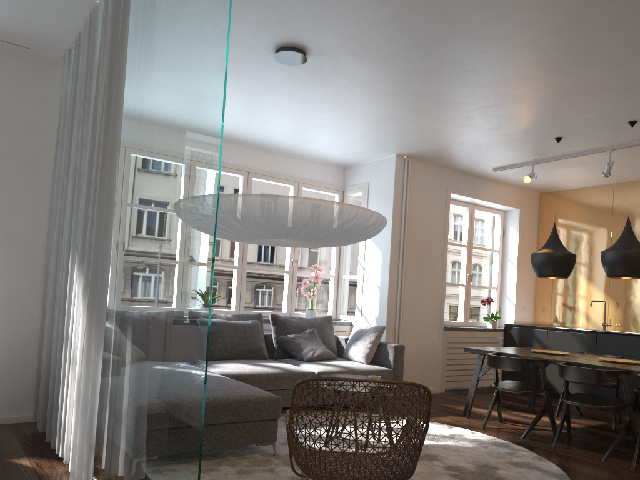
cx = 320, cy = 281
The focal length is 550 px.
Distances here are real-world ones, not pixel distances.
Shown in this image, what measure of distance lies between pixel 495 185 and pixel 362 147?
7.40 ft

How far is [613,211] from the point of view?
7.13 metres

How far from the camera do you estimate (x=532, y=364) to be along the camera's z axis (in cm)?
468

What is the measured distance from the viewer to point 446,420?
5.22 m

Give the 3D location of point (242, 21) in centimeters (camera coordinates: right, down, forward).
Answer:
(-49, -164, 349)

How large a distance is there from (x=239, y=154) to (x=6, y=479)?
4.21m

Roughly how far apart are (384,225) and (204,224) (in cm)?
191

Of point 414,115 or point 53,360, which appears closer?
point 53,360

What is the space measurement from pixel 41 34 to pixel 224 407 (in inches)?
113

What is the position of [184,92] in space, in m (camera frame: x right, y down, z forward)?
(-0.57, -0.80, 2.33)

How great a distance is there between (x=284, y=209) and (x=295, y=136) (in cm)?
296

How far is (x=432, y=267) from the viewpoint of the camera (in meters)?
6.74

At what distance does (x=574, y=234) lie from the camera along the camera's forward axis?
755 cm

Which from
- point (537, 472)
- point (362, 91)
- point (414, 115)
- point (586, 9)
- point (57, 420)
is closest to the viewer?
point (586, 9)

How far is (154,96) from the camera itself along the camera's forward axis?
2653mm

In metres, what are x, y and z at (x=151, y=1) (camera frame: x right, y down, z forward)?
(-0.85, -1.42, 2.80)

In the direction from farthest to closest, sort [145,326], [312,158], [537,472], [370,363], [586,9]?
[312,158] > [370,363] > [537,472] > [586,9] > [145,326]

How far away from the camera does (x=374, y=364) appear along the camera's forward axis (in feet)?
18.9

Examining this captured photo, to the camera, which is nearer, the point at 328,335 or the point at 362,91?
the point at 362,91

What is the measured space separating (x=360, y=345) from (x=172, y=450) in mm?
3732

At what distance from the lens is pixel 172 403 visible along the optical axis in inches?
86.8

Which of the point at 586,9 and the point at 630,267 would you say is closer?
the point at 586,9

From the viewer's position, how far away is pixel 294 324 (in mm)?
5953
